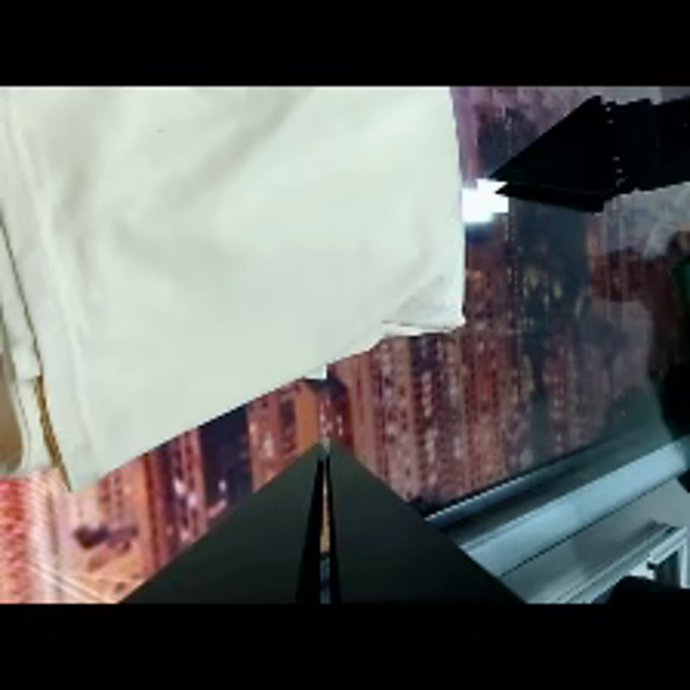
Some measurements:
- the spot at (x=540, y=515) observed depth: 65.1 cm
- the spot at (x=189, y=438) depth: 39.9 cm
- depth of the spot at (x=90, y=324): 33.7 cm
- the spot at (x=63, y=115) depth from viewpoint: 32.7 cm
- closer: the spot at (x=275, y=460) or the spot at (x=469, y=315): the spot at (x=275, y=460)
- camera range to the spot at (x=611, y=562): 74.5 cm
